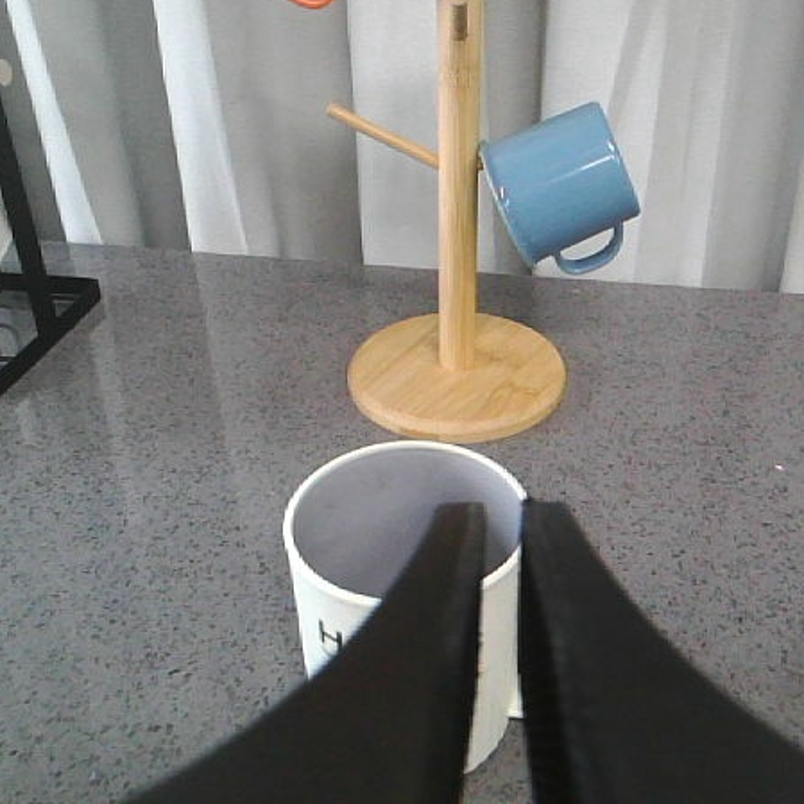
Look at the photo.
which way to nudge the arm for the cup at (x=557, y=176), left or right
right
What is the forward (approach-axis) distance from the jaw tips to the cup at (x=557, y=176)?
358 mm
